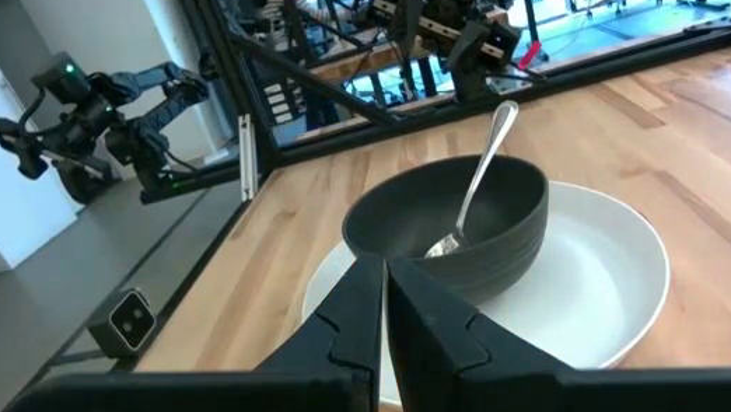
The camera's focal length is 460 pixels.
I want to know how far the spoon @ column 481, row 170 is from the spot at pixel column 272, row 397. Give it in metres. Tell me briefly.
Around 0.34 metres.
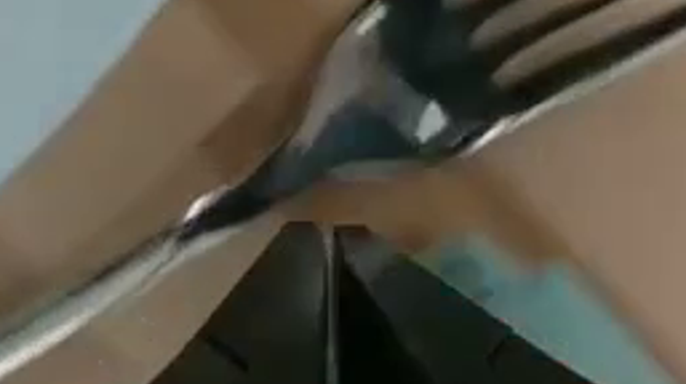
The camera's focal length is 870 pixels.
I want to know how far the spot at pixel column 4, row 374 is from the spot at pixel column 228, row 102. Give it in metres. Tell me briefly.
Around 0.05 metres.
